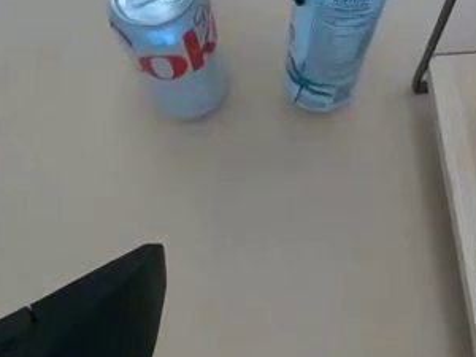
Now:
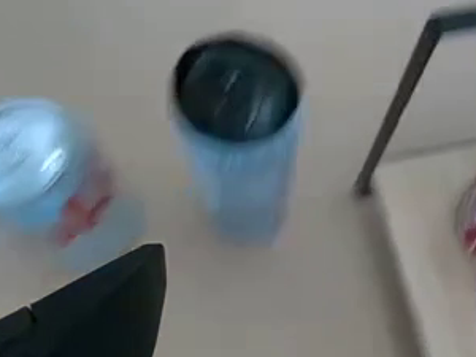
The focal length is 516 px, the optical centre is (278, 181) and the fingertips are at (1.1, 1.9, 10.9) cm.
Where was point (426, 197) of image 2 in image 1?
[470, 86]
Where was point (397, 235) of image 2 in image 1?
[442, 123]
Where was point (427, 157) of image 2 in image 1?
out of view
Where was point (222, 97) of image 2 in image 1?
out of view
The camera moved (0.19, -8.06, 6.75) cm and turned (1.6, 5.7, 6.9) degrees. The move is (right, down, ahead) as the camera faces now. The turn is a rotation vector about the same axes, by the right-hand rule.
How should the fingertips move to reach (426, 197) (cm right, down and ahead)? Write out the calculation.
Same point in image 1: (470, 86)
Lens distortion: small
With the camera's turn undone = (470, 86) rotated by (-1.6, -5.7, -6.9) degrees = (401, 85)
Shift in y = 85 − 197 = -112 px
Pixels from centre = 85 − 181 = -96 px
Depth = (focal length × move down − pixels from centre × move ahead) ÷ shift = (516 × (-8.06) − (-96) × 6.75) ÷ (-112) = (-4158.96 − (-648)) ÷ (-112) = -3510.96 ÷ (-112) = 31.3 cm
Right of the camera = (x − centre x) × depth ÷ focal length = (426 − 278) × 31.3 ÷ 516 = 9.0 cm
Down from the camera = (y − centre y) × depth ÷ focal length = (197 − 181) × 31.3 ÷ 516 = 1.0 cm
From the fingertips = (right, down, depth) − fingertips = (9.0, 1.0, 31.3) − (1.1, 1.9, 10.9) = (7.9, -0.9, 20.4) cm
Between the fingers? no
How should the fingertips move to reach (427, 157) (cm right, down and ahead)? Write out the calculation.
Same point in image 1: out of view, so can't triangulate
Depth ≈ 32.2 cm
Right of the camera = (x − centre x) × depth ÷ focal length = (427 − 278) × 32.2 ÷ 516 = 9.3 cm
Down from the camera = (y − centre y) × depth ÷ focal length = (157 − 181) × 32.2 ÷ 516 = -1.5 cm
From the fingertips = (right, down, depth) − fingertips = (9.3, -1.5, 32.2) − (1.1, 1.9, 10.9) = (8.2, -3.4, 21.3) cm
Between the fingers? no
